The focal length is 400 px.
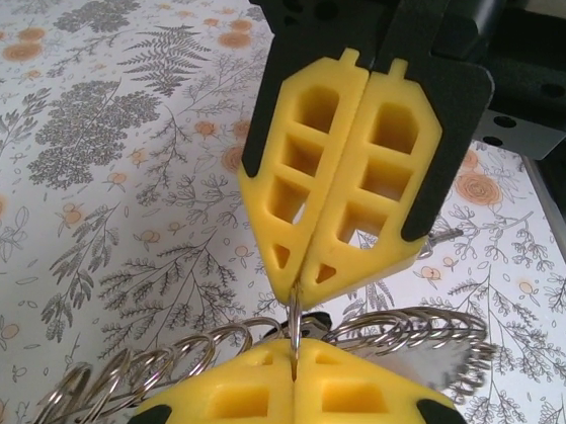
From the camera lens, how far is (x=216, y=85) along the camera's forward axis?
1.374ft

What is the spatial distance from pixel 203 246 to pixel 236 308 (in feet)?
0.180

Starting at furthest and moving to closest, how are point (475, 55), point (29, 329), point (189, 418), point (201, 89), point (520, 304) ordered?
point (201, 89) → point (520, 304) → point (29, 329) → point (475, 55) → point (189, 418)

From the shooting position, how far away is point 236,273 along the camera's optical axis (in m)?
0.270

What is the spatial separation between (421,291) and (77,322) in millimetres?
223

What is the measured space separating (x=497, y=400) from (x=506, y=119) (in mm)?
181

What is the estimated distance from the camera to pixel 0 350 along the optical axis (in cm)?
22.8

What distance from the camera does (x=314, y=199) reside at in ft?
0.316

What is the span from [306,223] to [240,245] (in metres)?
0.193

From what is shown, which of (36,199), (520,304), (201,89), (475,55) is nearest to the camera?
(475,55)

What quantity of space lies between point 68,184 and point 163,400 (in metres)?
0.297

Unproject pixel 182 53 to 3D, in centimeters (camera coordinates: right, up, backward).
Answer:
(-11.7, 18.5, -45.9)

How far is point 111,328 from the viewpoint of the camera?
24.0 centimetres

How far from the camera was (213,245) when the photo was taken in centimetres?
28.4

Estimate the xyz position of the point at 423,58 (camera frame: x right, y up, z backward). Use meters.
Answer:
(0.030, 0.033, -0.084)

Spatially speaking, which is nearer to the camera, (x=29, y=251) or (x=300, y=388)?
(x=300, y=388)

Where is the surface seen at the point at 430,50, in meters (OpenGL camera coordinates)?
(0.032, 0.035, -0.084)

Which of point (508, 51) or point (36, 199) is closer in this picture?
point (508, 51)

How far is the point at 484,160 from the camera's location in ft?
1.188

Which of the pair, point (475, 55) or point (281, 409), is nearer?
point (281, 409)

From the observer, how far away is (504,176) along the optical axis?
0.350 metres

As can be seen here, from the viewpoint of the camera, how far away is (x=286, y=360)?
0.257ft

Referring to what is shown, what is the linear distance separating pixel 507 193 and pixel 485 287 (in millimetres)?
106
